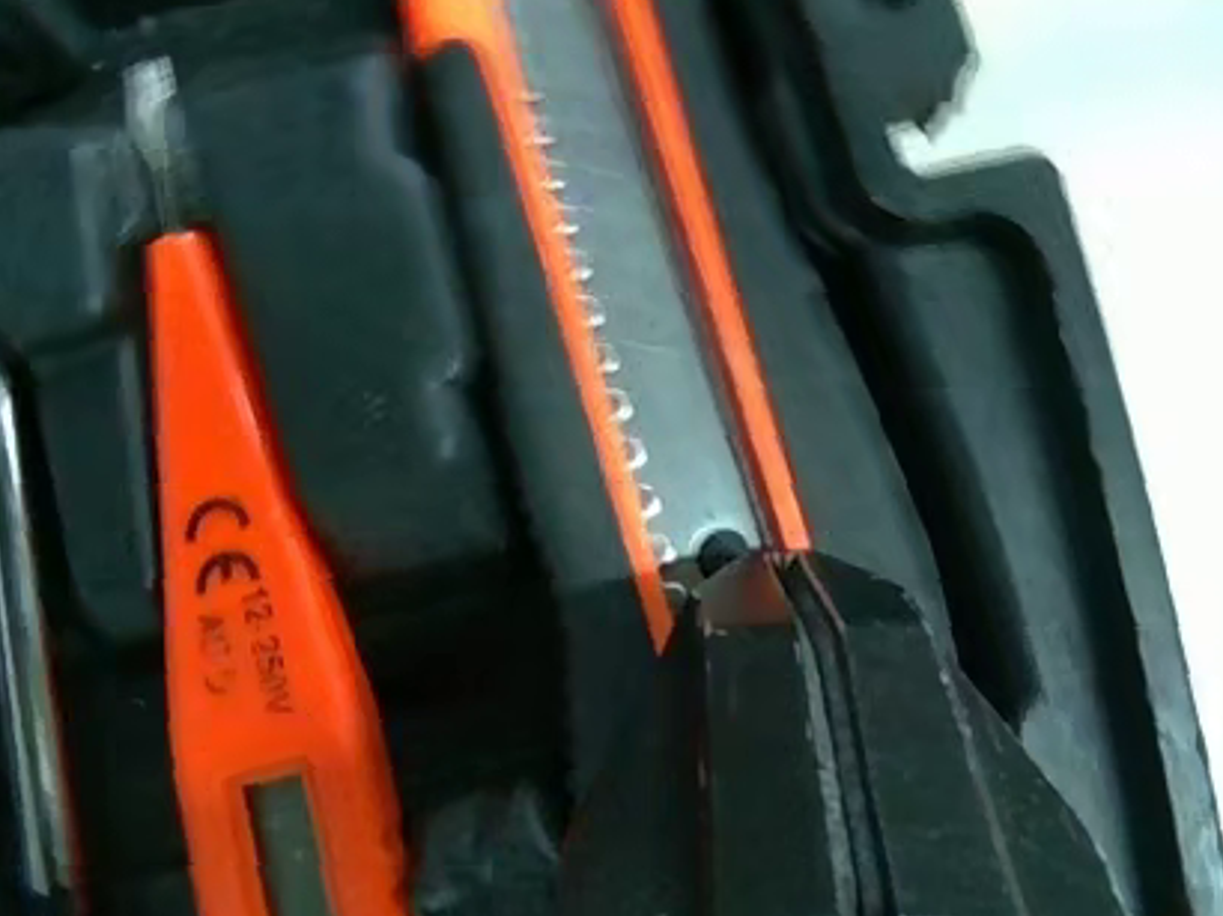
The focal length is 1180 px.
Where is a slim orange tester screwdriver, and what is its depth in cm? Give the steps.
Location: (275, 801)
Endpoints: (169, 662), (348, 631)
Apparent size = √((348 - 169)² + (662 - 631)²) = 182 px
Real size ≈ 1.5 cm
Distance = focal length × real size / apparent size = 1180 × 1.5 / 182 = 9.7 cm
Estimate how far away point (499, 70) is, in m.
0.110
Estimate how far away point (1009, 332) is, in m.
0.102
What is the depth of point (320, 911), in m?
0.097
